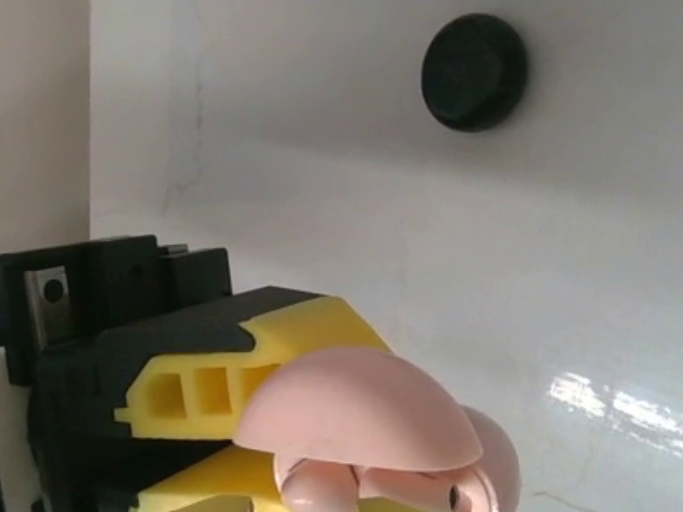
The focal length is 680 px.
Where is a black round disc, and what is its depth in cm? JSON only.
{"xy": [477, 61], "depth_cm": 28.2}
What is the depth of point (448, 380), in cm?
33.8
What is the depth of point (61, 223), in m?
0.724
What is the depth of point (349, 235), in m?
0.381
